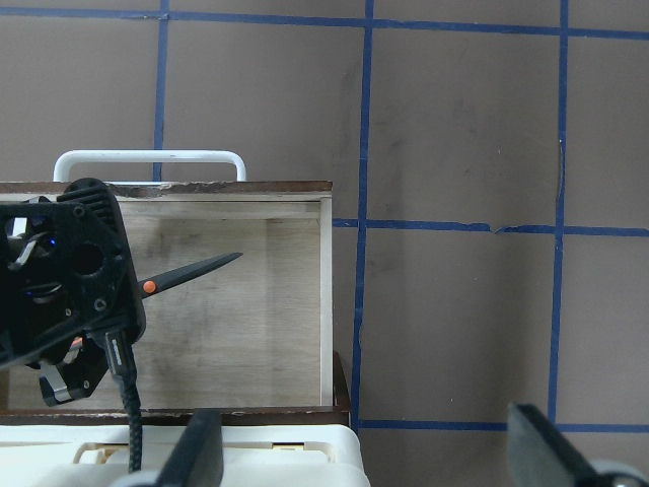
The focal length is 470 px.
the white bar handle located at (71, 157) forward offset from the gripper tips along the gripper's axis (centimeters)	26.5
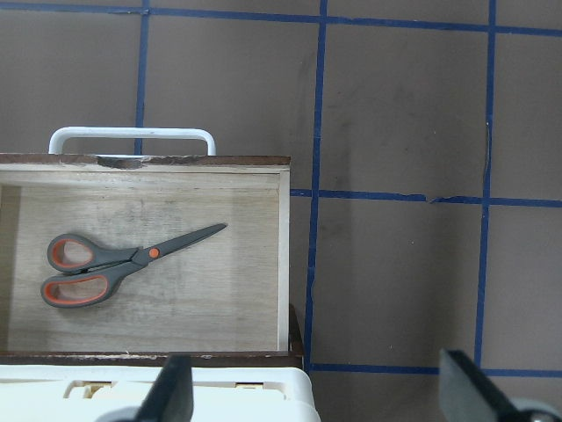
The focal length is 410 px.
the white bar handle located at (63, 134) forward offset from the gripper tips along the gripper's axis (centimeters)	26.8
